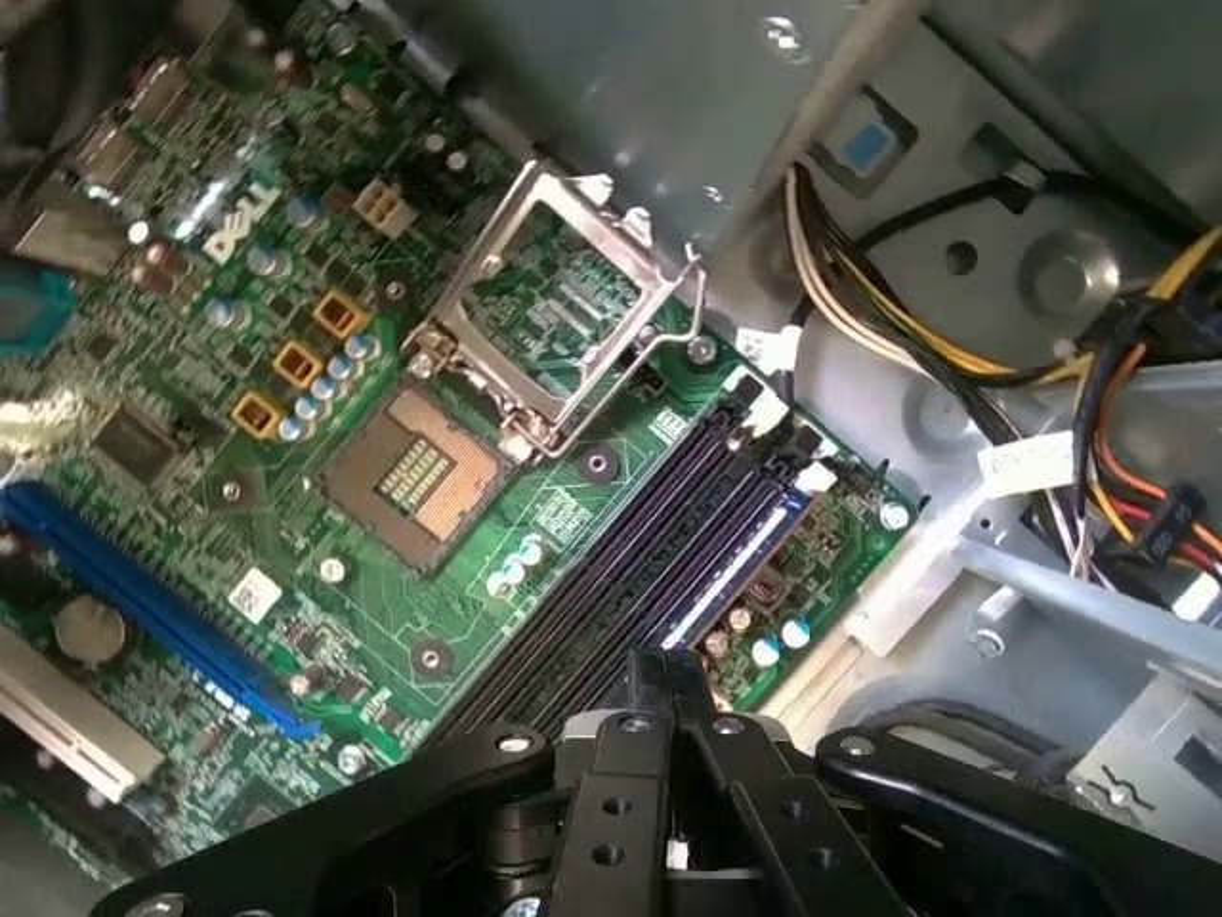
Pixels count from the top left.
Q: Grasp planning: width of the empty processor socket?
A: ~1.6 in
